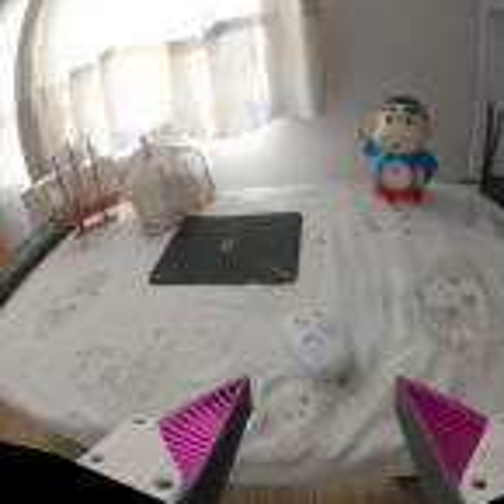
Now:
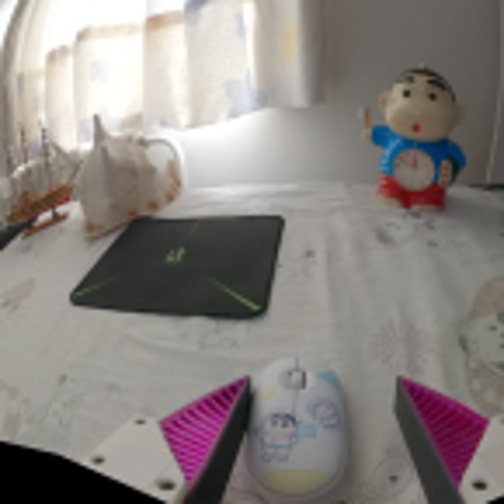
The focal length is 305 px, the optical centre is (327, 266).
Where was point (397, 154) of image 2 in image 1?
[384, 164]
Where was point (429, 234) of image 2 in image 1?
[406, 224]
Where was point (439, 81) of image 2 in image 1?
[414, 107]
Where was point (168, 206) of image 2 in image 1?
[209, 206]
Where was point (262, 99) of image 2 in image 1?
[275, 111]
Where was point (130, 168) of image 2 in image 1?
[179, 179]
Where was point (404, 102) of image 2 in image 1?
[387, 126]
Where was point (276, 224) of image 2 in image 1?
[296, 218]
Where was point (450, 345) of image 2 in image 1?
[410, 296]
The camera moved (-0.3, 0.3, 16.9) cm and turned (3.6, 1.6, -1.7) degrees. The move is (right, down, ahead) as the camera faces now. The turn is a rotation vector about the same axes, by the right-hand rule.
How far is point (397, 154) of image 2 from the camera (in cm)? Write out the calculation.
Same point in image 1: (384, 164)
Lens distortion: too large to triangulate
Depth ≈ 42.3 cm
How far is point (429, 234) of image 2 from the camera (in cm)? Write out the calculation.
Same point in image 1: (406, 224)
Lens distortion: small
Without the rotation = (406, 224) rotated by (-3.6, -1.6, 1.7) degrees = (397, 246)
Shift in x = 397 − 429 = -32 px
Pixels from centre = 397 − 327 = 70 px
Depth = (focal length × move right − pixels from centre × move ahead) ÷ shift = (305 × (-0.3) − 70 × 16.9) ÷ (-32) = (-91.5 − 1183) ÷ (-32) = -1274.5 ÷ (-32) = 39.8 cm
